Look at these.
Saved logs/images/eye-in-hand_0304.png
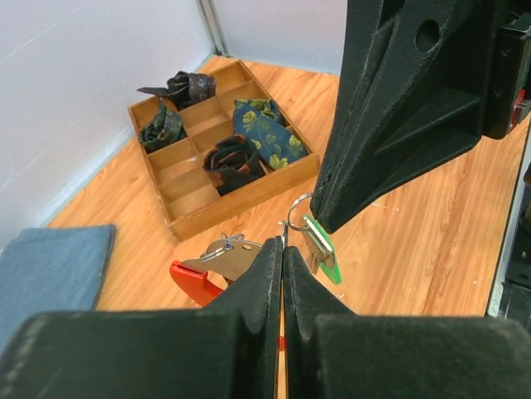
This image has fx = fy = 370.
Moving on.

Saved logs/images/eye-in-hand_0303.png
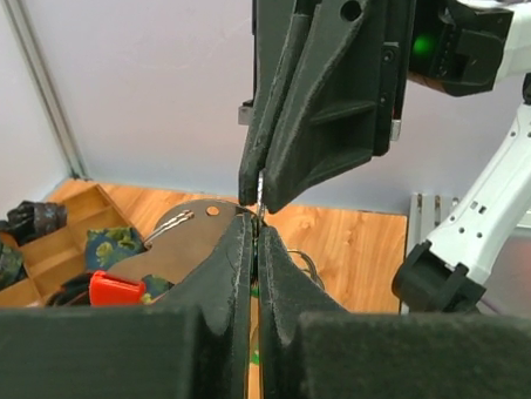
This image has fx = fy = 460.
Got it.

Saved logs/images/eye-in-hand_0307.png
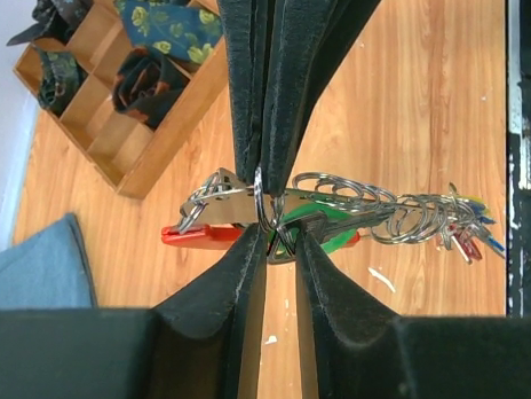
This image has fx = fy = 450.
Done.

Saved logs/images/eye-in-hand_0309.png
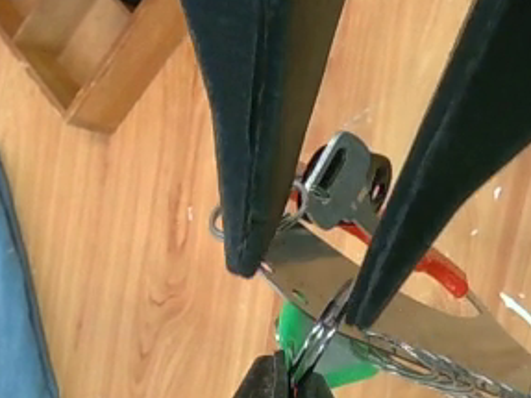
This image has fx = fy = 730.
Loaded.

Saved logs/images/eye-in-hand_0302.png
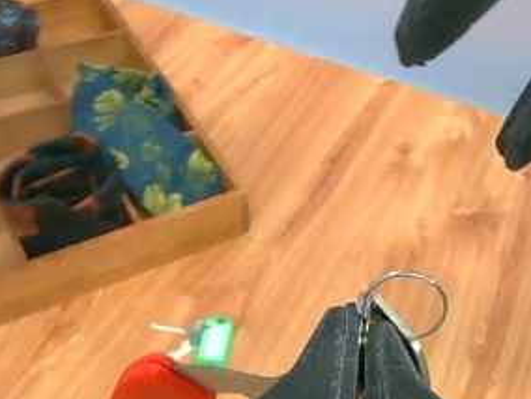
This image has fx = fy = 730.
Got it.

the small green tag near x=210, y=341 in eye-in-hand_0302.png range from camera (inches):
21.3
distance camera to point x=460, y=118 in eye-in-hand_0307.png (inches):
17.0
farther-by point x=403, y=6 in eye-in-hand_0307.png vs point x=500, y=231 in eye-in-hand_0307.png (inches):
3.2
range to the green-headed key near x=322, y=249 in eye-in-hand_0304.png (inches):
6.0
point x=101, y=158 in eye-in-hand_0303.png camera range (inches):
39.5
